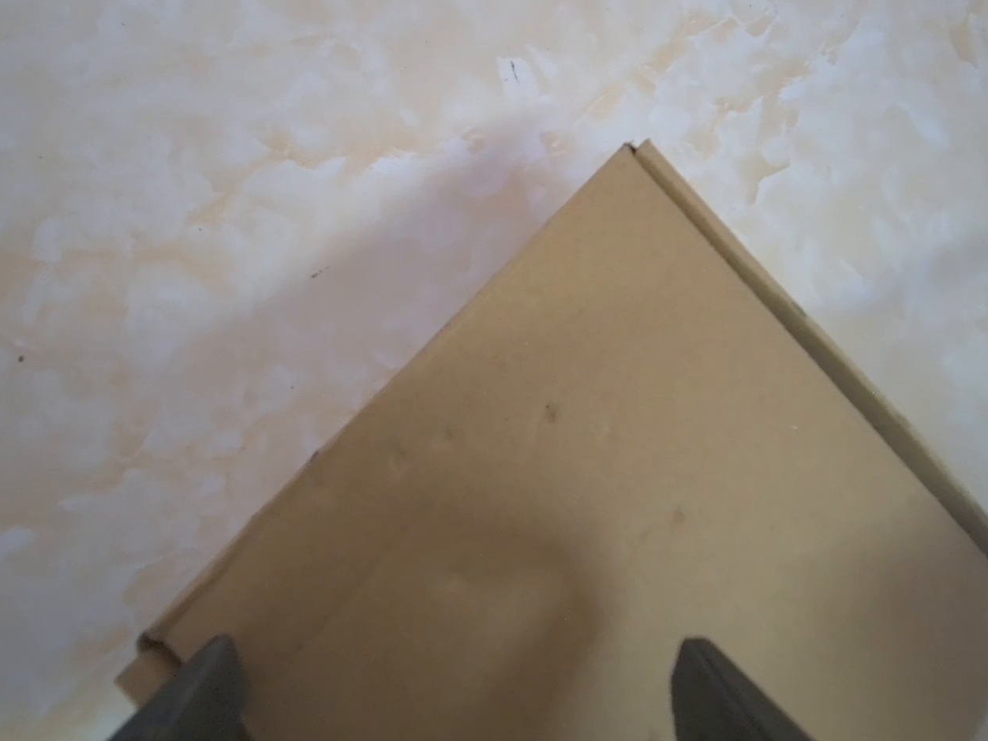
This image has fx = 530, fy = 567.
### Should the end effector go left or right so it's aligned with the box seen at column 620, row 507?
right

### In the direction the fingers point, how far is the box seen at column 620, row 507 ahead of the jaws? Report lengths in millimeters.
28

